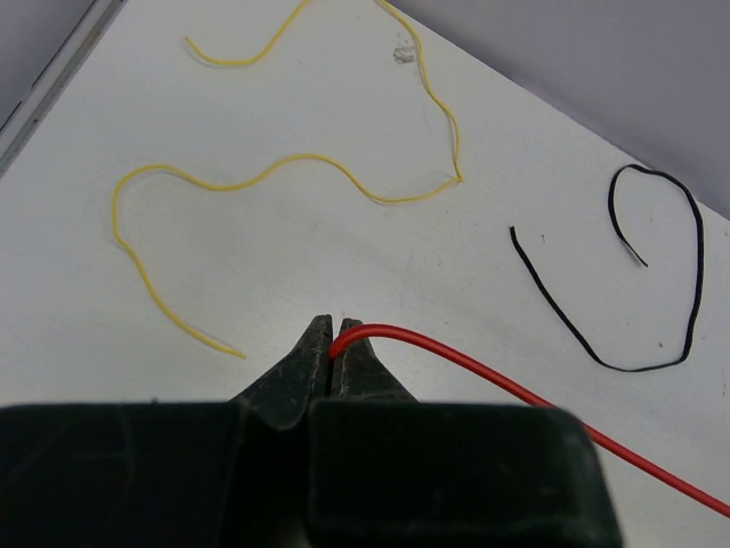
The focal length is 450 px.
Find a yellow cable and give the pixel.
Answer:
[280,164]

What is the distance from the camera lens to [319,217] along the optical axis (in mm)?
456

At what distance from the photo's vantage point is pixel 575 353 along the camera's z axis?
516mm

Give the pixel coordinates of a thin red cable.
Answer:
(477, 365)

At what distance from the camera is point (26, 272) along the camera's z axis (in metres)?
0.376

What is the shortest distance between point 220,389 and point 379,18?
440 mm

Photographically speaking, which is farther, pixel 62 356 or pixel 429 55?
pixel 429 55

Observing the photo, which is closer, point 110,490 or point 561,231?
point 110,490

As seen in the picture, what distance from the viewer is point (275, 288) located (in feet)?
1.418

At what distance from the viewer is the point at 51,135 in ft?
1.307

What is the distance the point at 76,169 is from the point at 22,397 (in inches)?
7.88

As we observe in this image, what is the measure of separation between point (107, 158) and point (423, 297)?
33.3 cm

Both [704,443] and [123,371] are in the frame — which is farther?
[704,443]

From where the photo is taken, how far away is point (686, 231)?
59.4 centimetres

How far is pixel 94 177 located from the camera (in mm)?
402

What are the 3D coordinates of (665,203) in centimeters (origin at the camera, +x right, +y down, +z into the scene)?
(41.3, -9.9, 59.1)

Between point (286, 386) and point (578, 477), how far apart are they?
0.065m

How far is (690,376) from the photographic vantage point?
0.558 m

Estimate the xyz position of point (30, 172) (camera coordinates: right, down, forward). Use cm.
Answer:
(-28.6, -9.2, 38.9)
